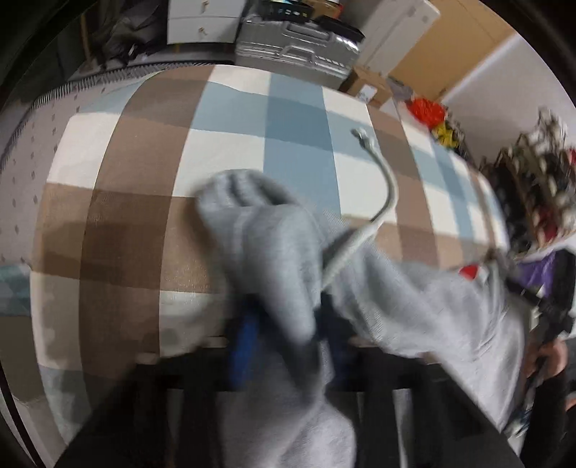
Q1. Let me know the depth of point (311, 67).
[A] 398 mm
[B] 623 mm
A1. B

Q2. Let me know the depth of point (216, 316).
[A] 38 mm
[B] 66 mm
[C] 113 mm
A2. C

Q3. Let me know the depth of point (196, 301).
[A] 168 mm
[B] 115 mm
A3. B

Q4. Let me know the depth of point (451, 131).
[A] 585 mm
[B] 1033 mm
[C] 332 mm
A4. B

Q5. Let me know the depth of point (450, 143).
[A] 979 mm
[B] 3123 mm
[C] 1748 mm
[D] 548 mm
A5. A

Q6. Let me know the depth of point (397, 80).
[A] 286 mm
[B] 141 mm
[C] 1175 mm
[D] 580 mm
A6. C

